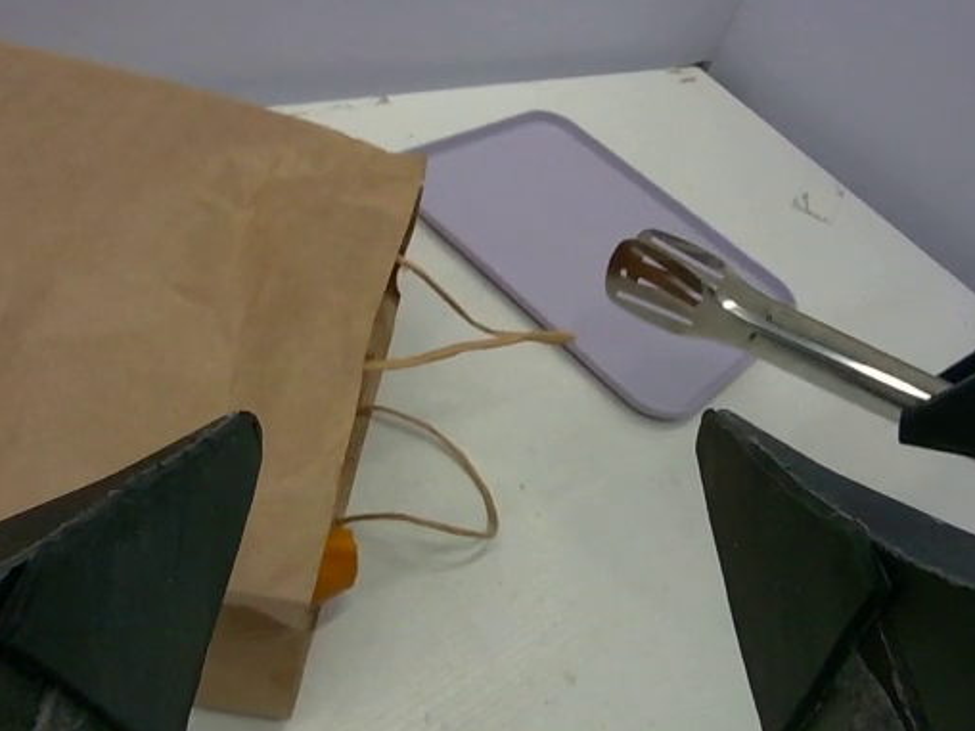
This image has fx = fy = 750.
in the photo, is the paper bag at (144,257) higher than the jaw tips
yes
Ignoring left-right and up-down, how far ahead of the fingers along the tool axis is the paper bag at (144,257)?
about 14.0 cm
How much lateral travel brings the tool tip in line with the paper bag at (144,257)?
left 15.2 cm
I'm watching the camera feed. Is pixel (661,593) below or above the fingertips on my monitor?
below
